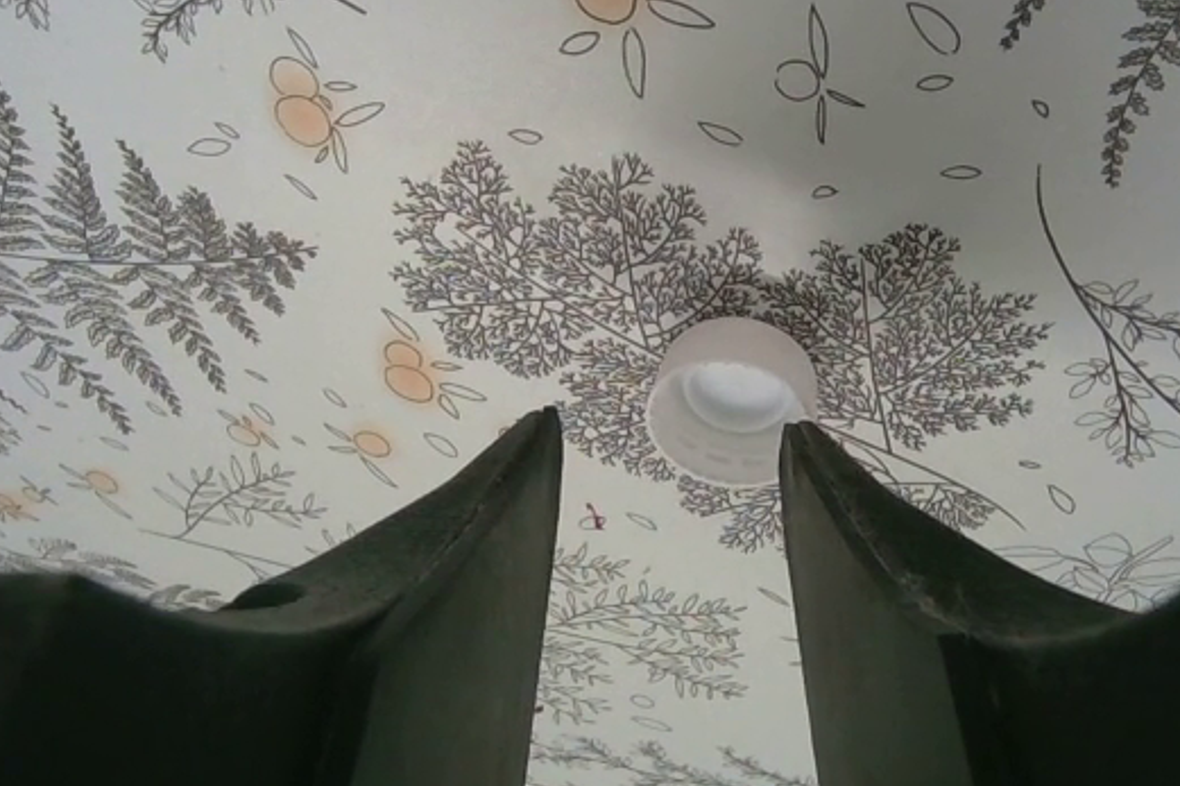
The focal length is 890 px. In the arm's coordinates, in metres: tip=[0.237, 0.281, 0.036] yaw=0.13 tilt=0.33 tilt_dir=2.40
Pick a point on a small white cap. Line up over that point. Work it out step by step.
Small white cap: at (732, 379)
Spot straight below the gripper: (690, 370)
Gap right in the image: about 0.008 m
Gap up in the image: about -0.003 m
Image right, in the arm's axes = (cos(yaw), sin(yaw)) = (cos(0.13), sin(0.13)) = (0.992, 0.130)
Image up, in the arm's axes = (-sin(yaw), cos(yaw)) = (-0.130, 0.992)
Move = gap right * image right + gap up * image up = 0.008 * (0.992, 0.130) + (-0.003) * (-0.130, 0.992) = (0.008, -0.002) m
Target = tip + move = (0.237, 0.281) + (0.008, -0.002) = (0.245, 0.279) m
Length of the move = sqrt(0.008^2 + (-0.002)^2) = 0.008 m
Lined up before the move (within 0.02 m)? 0.008 < 0.02, so yes
